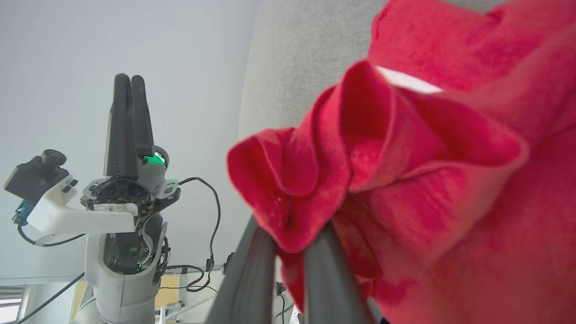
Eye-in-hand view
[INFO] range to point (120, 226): 17 centimetres
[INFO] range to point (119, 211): 17 centimetres
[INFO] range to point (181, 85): 58 centimetres
